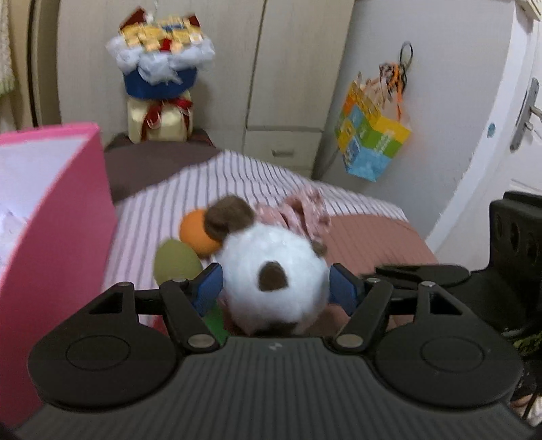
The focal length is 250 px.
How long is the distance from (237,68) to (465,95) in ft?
2.296

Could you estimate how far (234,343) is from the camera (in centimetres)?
5.9

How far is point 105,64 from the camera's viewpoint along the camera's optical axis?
0.576 meters

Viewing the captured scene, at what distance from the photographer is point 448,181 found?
0.498 metres

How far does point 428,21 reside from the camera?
457 mm

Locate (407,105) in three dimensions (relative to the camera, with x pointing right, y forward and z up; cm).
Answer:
(38.1, 60.2, 29.5)

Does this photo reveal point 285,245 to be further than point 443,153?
No

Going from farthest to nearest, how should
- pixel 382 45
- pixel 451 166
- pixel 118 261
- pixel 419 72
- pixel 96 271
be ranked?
1. pixel 382 45
2. pixel 419 72
3. pixel 451 166
4. pixel 118 261
5. pixel 96 271

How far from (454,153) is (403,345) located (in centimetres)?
59.8

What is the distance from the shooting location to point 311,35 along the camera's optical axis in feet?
2.479

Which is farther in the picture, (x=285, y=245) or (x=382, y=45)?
(x=382, y=45)

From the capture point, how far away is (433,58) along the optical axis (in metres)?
0.483

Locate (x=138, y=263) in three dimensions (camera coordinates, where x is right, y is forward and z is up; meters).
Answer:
(-0.122, 0.202, -0.049)

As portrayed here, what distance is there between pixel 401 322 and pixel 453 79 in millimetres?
584

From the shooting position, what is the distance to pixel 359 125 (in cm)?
65.8

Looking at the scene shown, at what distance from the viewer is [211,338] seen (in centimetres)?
6.2

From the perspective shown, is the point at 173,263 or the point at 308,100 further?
the point at 308,100

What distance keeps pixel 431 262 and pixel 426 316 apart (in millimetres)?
276

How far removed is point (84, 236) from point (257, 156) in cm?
91.0

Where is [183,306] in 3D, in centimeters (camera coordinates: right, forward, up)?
(-3.1, 7.8, -3.3)

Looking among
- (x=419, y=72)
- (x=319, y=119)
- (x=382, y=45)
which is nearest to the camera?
(x=419, y=72)

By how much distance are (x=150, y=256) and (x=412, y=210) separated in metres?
0.640

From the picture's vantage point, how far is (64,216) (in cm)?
11.5
